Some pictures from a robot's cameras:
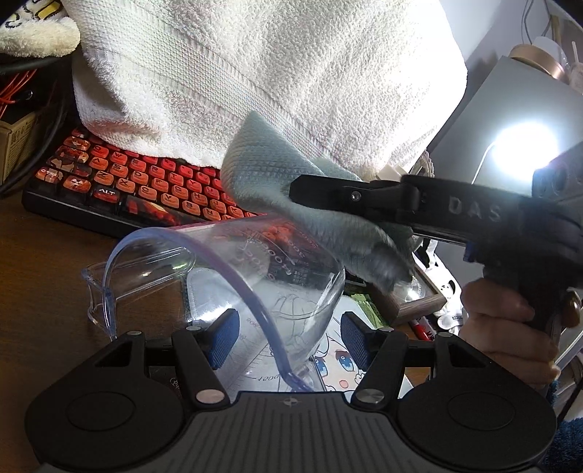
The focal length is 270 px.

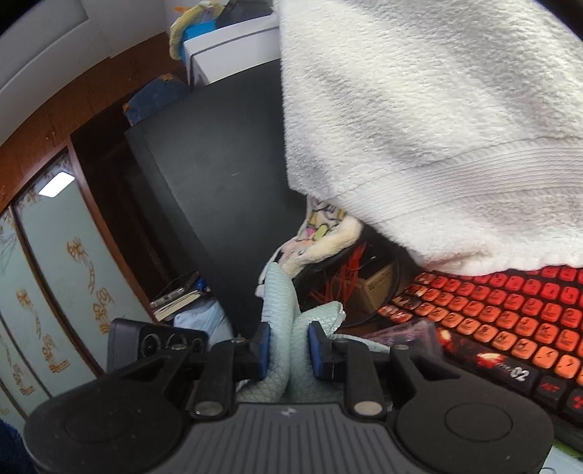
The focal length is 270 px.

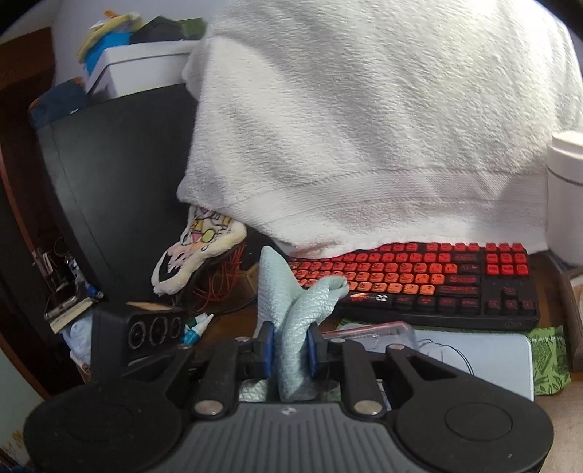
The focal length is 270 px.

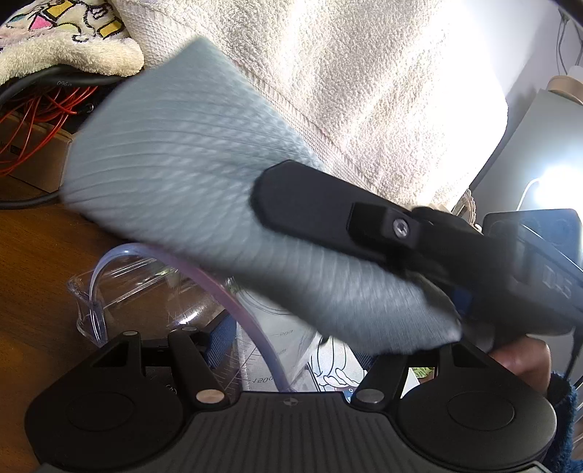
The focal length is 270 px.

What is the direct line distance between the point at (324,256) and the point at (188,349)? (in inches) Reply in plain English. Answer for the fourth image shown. About 2.2 inches apart.
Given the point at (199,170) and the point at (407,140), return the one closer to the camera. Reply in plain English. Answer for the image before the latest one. That's the point at (407,140).
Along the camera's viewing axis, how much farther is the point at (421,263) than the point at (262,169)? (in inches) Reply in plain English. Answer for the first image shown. Estimated 11.3 inches.
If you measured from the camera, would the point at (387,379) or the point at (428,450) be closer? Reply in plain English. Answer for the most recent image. The point at (428,450), by the look of it.
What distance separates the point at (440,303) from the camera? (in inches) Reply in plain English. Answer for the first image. Roughly 14.0 inches from the viewpoint.
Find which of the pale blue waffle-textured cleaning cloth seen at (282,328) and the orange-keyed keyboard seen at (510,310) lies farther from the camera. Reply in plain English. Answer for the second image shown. Looks like the orange-keyed keyboard.
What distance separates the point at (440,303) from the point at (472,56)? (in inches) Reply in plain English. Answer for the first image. Somewhere around 23.1 inches.
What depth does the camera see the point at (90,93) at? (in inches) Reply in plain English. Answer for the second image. Its depth is about 46.7 inches.
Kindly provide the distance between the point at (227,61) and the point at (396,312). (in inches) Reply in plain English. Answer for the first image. I get 13.0 inches.
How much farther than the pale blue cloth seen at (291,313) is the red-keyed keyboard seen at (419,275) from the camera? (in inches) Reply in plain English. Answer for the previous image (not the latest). 5.9 inches, approximately.
